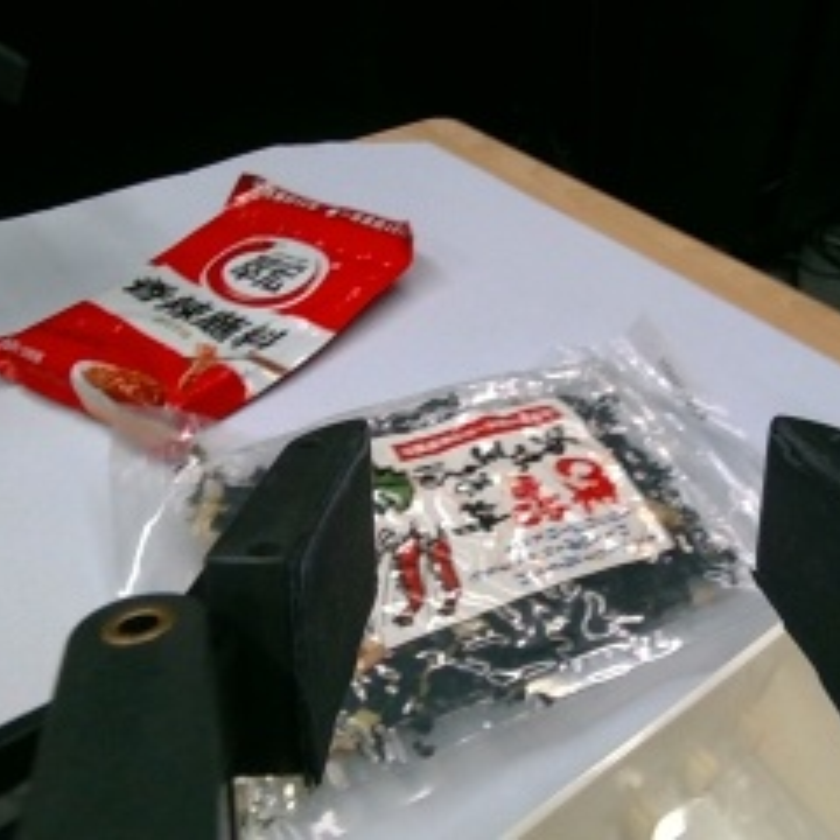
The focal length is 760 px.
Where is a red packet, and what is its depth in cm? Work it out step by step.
Location: (187, 341)
Edges: (57, 401), (372, 214)
Apparent size = √((372 - 57)² + (401 - 214)²) = 366 px
Physical size ≈ 21.5 cm
Depth = focal length × physical size / apparent size = 760 × 21.5 / 366 = 44.6 cm
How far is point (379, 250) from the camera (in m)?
0.462
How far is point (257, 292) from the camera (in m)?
0.448
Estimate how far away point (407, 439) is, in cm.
33.3
